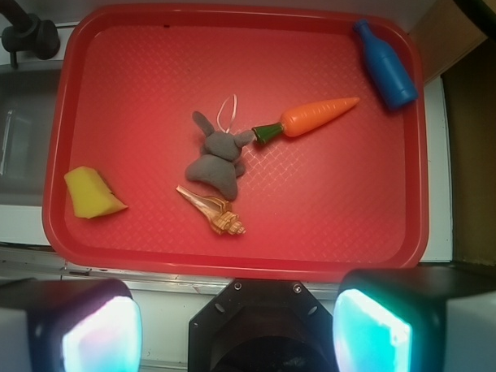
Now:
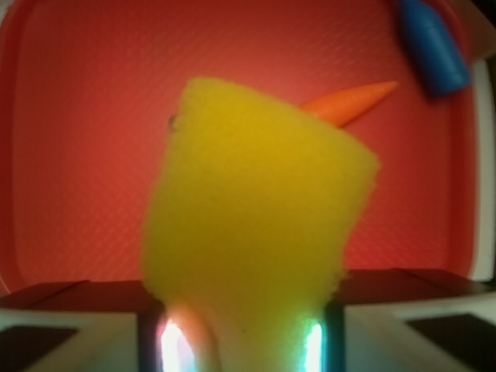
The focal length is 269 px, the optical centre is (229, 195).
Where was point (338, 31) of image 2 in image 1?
[316, 62]
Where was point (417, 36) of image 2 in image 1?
[375, 65]
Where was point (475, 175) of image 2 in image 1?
[423, 167]
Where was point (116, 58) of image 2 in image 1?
[155, 75]
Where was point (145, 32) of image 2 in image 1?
[177, 58]
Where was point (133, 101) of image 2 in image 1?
[165, 106]
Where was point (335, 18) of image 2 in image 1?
[314, 53]
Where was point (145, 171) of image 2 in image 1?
[169, 155]
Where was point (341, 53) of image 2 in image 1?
[318, 77]
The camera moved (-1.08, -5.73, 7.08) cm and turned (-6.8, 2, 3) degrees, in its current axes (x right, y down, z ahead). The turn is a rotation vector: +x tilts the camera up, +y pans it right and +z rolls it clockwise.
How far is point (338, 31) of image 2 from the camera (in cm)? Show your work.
In image 1: (316, 62)
Lens distortion: too large to triangulate
Depth ≈ 22.5 cm
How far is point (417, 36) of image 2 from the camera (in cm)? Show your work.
In image 1: (375, 65)
Lens distortion: too large to triangulate
Depth ≈ 20.6 cm
